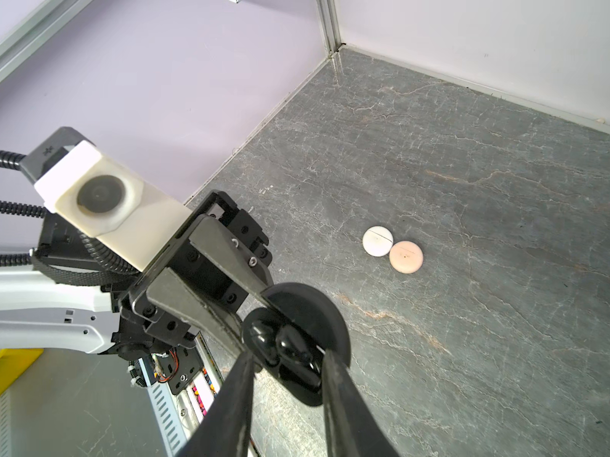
Camera distance of pixel (268, 169)? A rough figure will do. -> 61 centimeters
Camera distance of pixel (322, 94)? A rough figure will do. -> 66 centimeters
Camera distance of pixel (410, 252)? A rough figure will do. -> 42 centimeters
